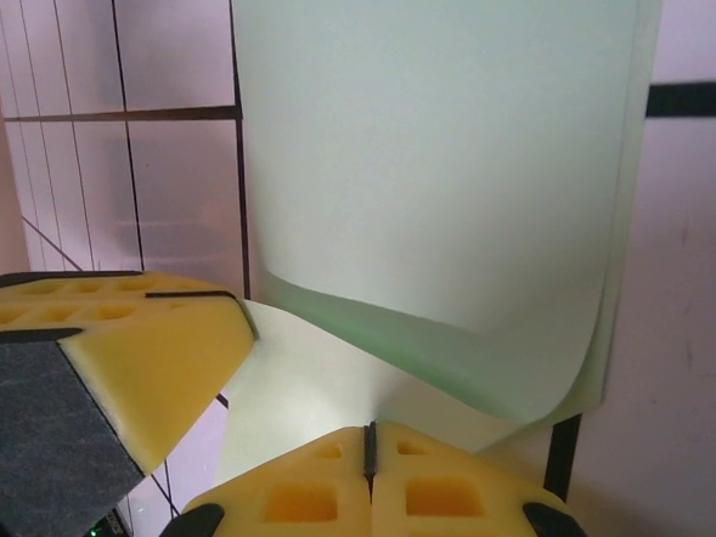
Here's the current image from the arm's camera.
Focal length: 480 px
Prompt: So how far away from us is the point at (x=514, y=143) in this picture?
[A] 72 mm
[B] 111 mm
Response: [A] 72 mm

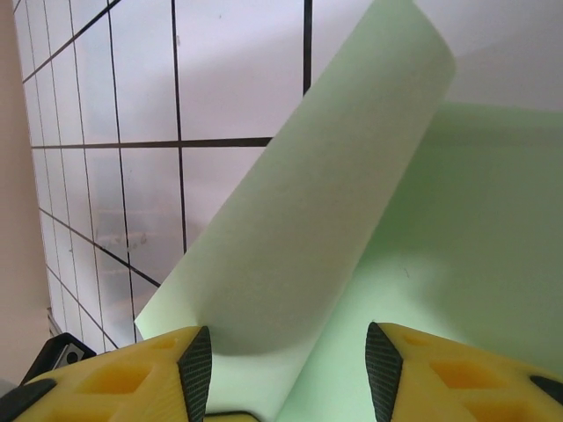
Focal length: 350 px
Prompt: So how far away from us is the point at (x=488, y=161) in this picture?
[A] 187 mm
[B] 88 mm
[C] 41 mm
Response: [B] 88 mm

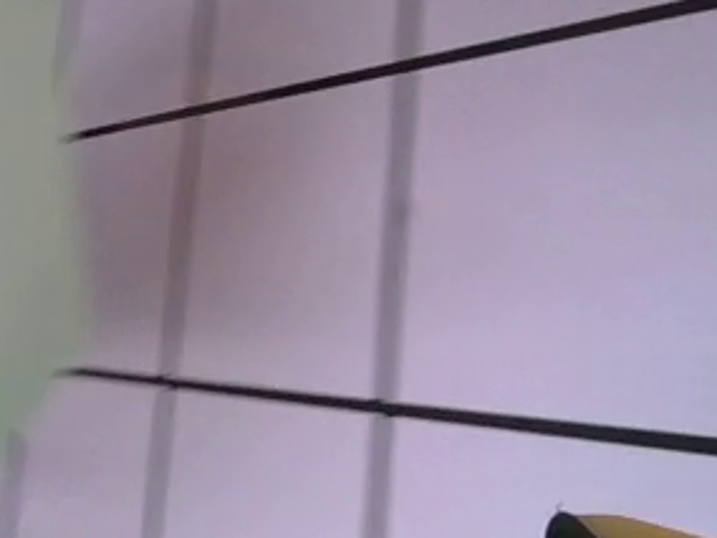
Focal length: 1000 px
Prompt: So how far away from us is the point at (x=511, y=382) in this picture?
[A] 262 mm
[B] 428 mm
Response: [A] 262 mm

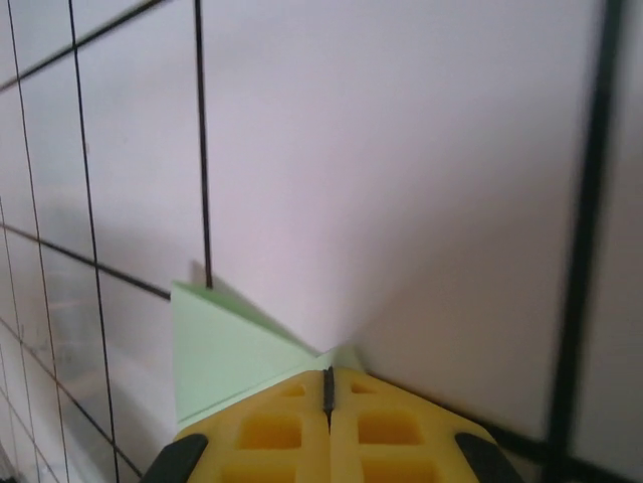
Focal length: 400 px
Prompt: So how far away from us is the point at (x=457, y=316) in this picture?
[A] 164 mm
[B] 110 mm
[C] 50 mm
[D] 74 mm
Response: [D] 74 mm

